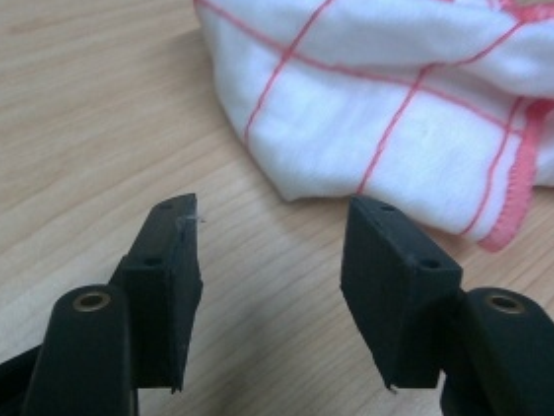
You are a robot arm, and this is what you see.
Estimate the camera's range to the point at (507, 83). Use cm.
14.3
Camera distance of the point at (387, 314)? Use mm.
83
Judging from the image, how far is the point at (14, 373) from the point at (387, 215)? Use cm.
7.6
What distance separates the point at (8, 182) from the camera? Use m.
0.144
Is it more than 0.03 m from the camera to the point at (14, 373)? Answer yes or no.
Yes.
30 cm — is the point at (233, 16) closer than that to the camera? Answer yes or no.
Yes.
